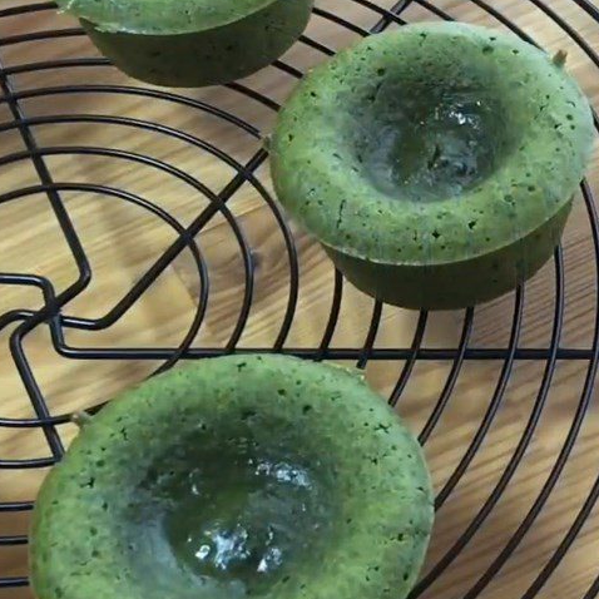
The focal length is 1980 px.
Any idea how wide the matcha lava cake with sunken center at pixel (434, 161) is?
My estimate is 7.4 cm.
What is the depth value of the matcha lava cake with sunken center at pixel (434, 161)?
It's roughly 46.4 cm from the lens.
